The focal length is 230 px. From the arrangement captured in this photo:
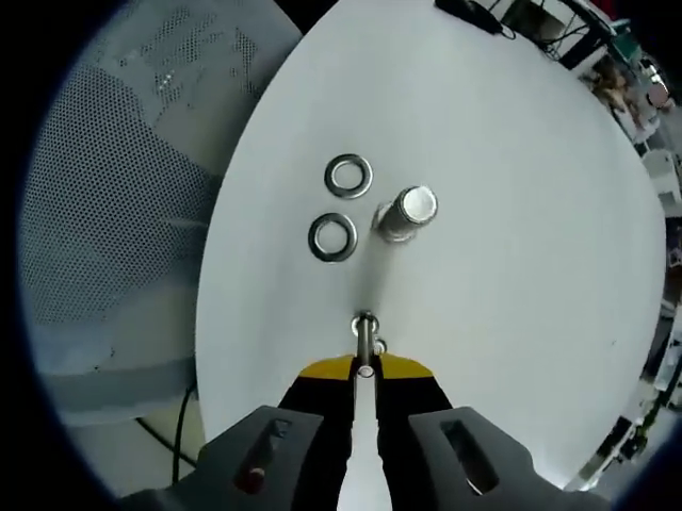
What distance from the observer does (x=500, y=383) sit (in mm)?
168

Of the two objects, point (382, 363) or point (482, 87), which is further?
point (482, 87)

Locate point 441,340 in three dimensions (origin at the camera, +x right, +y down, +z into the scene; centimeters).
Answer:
(7.2, 6.8, 16.7)

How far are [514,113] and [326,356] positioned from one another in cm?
31.3

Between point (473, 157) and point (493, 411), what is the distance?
263mm

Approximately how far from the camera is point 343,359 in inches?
3.91

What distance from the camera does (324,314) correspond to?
0.552ft

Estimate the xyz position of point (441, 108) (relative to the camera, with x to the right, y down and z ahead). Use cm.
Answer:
(8.2, -14.0, 16.7)

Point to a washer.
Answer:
(355, 326)

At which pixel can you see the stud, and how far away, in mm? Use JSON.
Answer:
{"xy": [405, 213], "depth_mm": 99}

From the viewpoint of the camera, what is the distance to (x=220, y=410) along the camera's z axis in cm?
17.1

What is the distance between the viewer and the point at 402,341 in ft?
0.550

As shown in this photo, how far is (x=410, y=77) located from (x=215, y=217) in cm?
22.8

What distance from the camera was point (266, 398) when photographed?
0.557 ft

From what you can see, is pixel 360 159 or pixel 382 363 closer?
pixel 382 363

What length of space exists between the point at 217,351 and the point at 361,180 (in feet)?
0.650

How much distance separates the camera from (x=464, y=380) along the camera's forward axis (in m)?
0.168

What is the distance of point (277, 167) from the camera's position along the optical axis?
168mm
